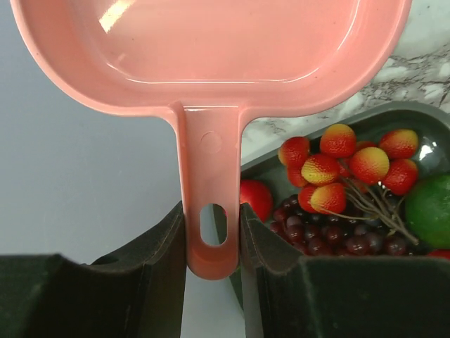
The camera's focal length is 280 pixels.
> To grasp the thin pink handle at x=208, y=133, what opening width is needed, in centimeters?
I'd estimate 2.5 cm.
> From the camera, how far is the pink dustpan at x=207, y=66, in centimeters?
Depth: 12.8 cm.
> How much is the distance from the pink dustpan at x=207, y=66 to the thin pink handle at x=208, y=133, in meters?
I get 0.036 m.
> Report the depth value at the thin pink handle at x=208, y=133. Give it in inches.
Looks like 4.5 in.
